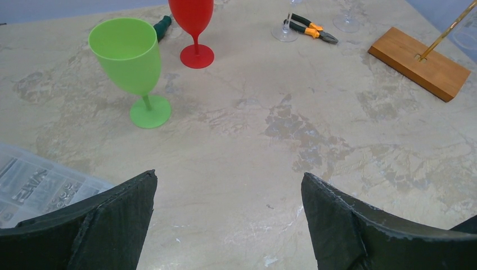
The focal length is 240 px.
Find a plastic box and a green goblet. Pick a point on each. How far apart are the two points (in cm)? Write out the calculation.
Plastic box: at (42, 185), depth ~ 32.8 cm
Green goblet: at (123, 36), depth ~ 34.4 cm
Difference across the image ~ 23.5 cm
Depth difference = 34.4 - 32.8 = 1.6 cm
Total distance = sqrt(difference across the image**2 + depth difference**2) = sqrt(23.5**2 + 1.6**2) = 23.6 cm
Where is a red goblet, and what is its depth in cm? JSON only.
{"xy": [191, 11], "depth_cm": 40.3}
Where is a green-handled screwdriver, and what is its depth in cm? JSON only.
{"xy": [161, 26], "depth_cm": 54.1}
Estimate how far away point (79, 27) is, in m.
0.543
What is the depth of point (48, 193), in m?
0.323
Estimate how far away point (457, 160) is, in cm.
46.7
